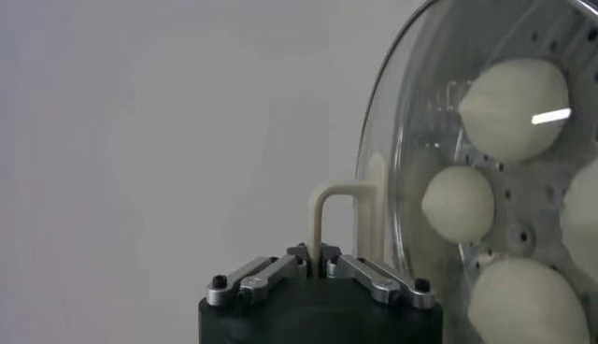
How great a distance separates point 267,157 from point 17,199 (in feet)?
1.428

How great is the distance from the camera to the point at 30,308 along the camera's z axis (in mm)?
518

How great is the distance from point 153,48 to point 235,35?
5.71 inches

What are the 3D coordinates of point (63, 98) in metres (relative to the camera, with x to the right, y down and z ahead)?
(-0.409, -0.136, 0.529)

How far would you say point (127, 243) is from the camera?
1.733 feet

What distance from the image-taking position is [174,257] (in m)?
0.530

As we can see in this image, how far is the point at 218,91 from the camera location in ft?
1.765

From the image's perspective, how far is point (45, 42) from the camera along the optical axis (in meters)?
0.529

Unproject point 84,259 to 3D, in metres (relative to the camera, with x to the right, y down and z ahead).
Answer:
(-0.367, 0.141, 0.523)

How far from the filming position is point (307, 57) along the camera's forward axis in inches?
21.45

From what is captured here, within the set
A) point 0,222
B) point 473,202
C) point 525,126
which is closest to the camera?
point 525,126

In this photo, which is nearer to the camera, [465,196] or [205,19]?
[465,196]

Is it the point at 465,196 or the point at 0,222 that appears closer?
the point at 465,196

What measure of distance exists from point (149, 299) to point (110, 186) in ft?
0.676

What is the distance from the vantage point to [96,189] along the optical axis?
52.7 centimetres

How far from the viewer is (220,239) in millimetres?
532

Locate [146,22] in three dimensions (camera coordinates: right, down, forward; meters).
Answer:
(-0.269, -0.271, 0.538)

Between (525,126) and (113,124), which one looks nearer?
(525,126)

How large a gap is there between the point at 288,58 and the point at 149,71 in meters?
0.243

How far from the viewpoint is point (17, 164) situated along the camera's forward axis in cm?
52.5

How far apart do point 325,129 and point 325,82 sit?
0.083 meters

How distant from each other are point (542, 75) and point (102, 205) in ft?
2.019

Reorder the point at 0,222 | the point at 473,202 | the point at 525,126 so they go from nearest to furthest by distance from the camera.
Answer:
the point at 525,126, the point at 473,202, the point at 0,222
